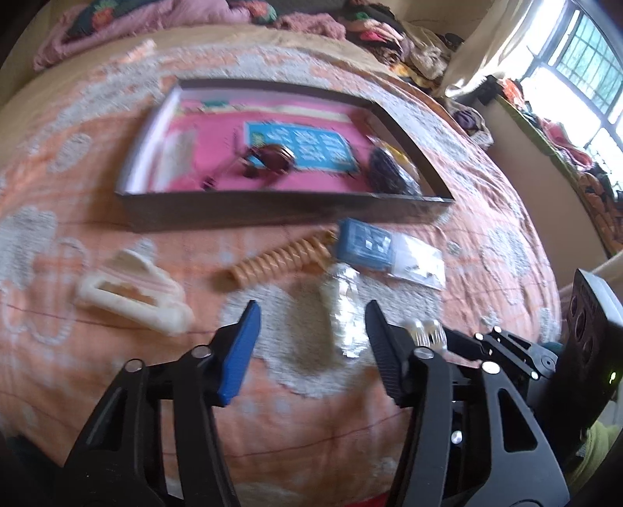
The spot at pixel 475,74 is at a depth of forty-one inches.
Ranking the spot at pixel 191,344 and the spot at pixel 123,159 by depth, the farther comes out as the spot at pixel 123,159.
The nearer to the camera, of the spot at pixel 453,296 and the spot at pixel 255,326, is the spot at pixel 255,326.
From the lens, the spot at pixel 363,172 is about ten inches away.
From the viewpoint of this photo, the spot at pixel 474,222 is eleven inches away.
The distance of the spot at pixel 453,296 from the spot at pixel 475,74 is about seventy-two inches.
